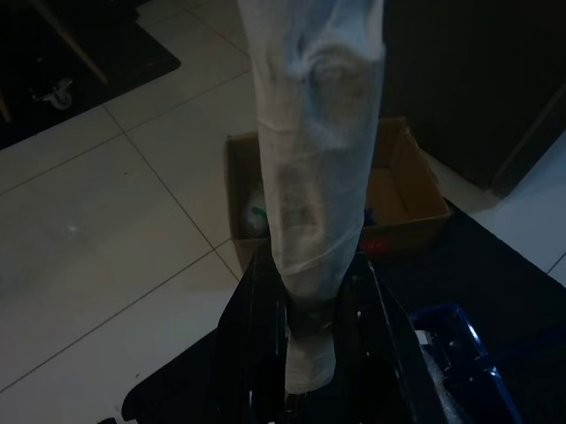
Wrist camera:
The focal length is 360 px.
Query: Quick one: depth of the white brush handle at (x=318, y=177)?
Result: Approximately 5.9 cm.
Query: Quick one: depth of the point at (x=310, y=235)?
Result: Approximately 6.5 cm.
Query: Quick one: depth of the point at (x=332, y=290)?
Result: Approximately 7.5 cm.
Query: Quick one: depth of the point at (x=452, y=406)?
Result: Approximately 60.0 cm.
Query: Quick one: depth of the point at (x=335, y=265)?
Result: Approximately 7.1 cm.
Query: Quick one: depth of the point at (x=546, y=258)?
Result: Approximately 77.4 cm.
